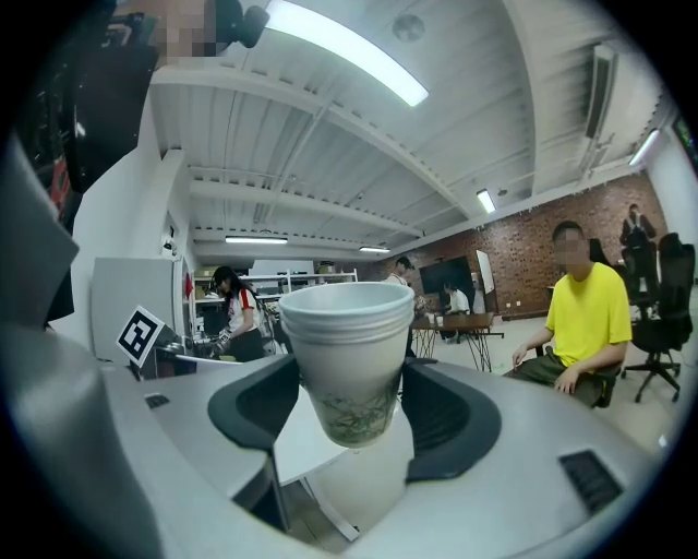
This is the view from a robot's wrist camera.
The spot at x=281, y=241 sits 3.3 m from the camera.
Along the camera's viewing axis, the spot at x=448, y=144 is 1.7 m out.
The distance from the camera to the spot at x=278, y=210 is 2.9 m.
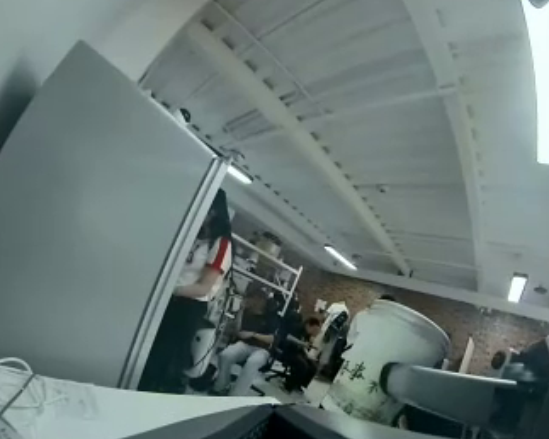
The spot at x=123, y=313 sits 0.6 m from the camera.
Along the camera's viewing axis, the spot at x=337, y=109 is 2.4 m out.
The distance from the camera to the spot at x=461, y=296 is 4.2 m.
